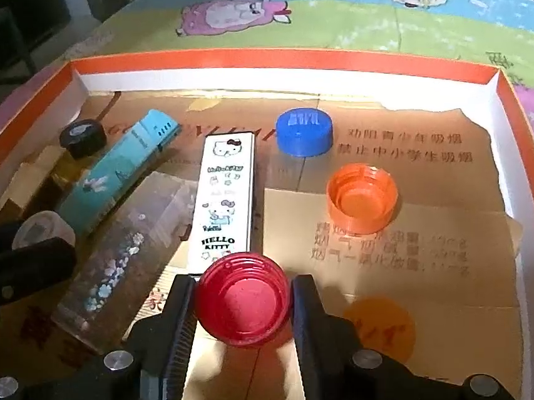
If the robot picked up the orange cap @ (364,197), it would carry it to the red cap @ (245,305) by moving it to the left in the frame.
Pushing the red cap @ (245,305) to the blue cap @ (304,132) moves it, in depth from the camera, farther
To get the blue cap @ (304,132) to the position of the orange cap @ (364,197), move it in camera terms 2.2 cm to the right, 3.2 cm down and 3.0 cm back.
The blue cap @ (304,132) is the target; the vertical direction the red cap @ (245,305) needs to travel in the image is up.
